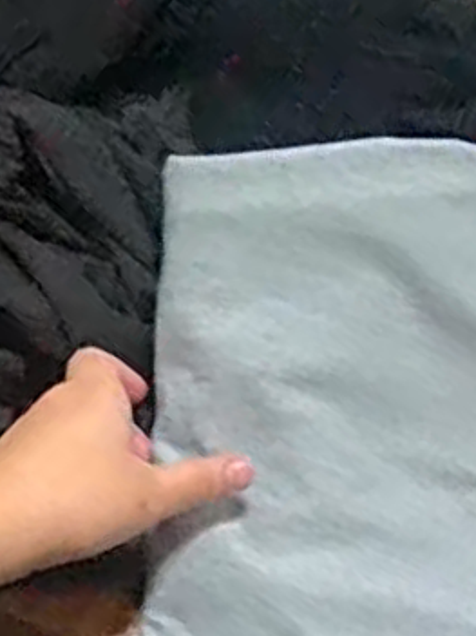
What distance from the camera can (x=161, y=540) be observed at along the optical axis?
483 millimetres

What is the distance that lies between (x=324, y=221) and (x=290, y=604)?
0.18m

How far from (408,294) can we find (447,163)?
0.07 meters

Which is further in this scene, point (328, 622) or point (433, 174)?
point (433, 174)

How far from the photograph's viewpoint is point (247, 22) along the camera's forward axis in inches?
23.53

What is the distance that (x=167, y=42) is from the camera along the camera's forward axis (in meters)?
0.61

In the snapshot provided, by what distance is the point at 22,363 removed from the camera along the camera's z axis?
53.9 centimetres

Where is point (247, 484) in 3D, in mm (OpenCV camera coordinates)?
(4, 77, 477)

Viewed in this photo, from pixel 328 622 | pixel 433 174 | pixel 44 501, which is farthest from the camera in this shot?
pixel 433 174

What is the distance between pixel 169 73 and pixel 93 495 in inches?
10.91

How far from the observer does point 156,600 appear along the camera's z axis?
47.7cm

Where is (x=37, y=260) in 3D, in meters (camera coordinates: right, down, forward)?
(-0.101, -0.028, 0.548)

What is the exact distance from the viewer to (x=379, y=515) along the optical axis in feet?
1.64

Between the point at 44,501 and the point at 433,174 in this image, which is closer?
the point at 44,501

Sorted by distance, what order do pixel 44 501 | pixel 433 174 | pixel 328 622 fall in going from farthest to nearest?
pixel 433 174, pixel 328 622, pixel 44 501

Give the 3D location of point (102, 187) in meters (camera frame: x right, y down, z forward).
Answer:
(-0.070, -0.067, 0.567)

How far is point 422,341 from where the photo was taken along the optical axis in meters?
0.51

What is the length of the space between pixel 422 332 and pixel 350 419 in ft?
0.18

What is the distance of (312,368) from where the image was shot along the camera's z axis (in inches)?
20.07

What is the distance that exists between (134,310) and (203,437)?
3.30 inches

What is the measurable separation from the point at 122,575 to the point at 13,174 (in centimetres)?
20.9

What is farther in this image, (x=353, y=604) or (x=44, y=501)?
(x=353, y=604)

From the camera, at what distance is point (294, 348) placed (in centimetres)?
51.1
